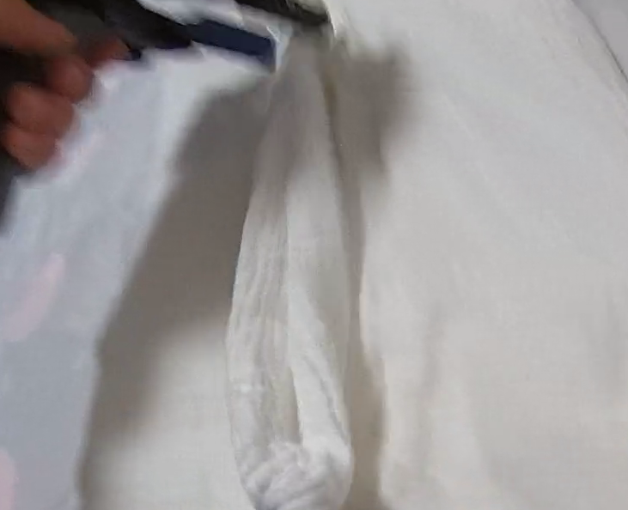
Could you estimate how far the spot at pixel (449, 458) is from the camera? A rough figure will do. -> Approximately 164 mm.
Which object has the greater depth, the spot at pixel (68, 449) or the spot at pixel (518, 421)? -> The spot at pixel (68, 449).
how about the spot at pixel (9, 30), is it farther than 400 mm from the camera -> No.
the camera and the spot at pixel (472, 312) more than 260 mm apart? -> No.
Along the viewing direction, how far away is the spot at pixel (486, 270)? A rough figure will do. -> Approximately 196 mm.
